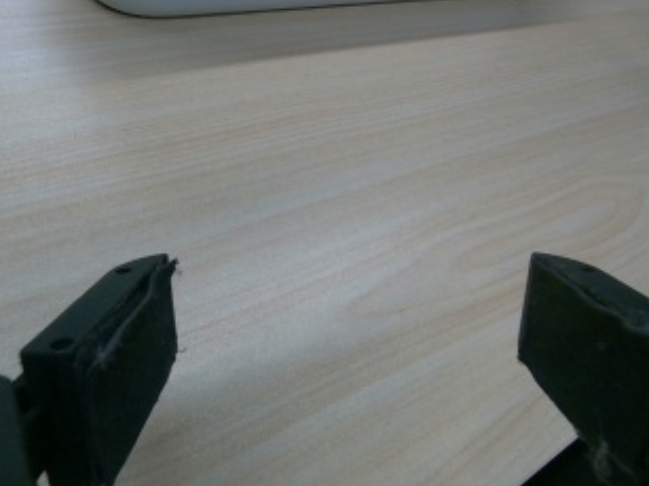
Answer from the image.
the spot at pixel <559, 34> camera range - 12 in
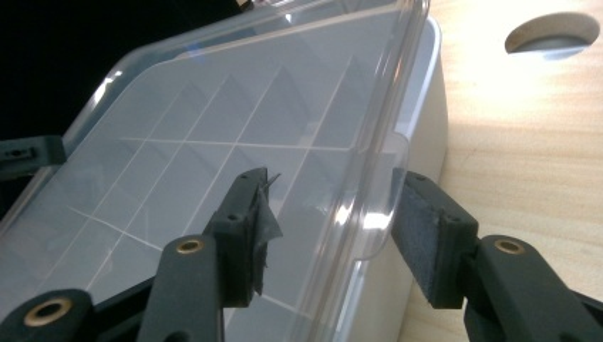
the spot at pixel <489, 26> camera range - 10 in
